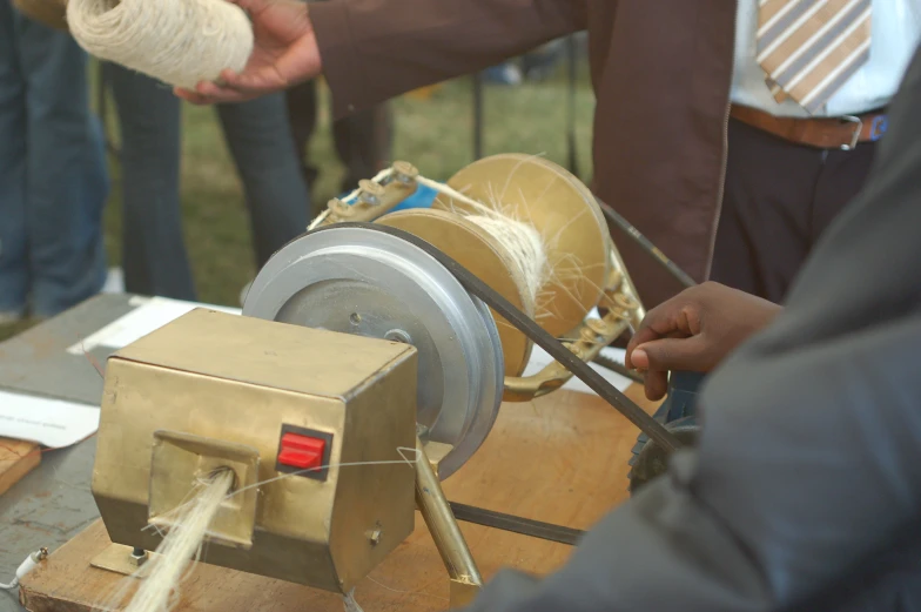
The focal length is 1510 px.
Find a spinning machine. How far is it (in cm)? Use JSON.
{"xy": [364, 376], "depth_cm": 107.1}
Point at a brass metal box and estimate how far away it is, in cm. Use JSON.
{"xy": [243, 431], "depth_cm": 106.1}
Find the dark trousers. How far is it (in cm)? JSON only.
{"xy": [779, 207], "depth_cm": 162.6}
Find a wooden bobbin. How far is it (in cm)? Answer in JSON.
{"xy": [552, 222], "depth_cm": 144.5}
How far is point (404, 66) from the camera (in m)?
1.653
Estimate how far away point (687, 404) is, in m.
1.263
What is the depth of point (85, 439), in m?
1.437
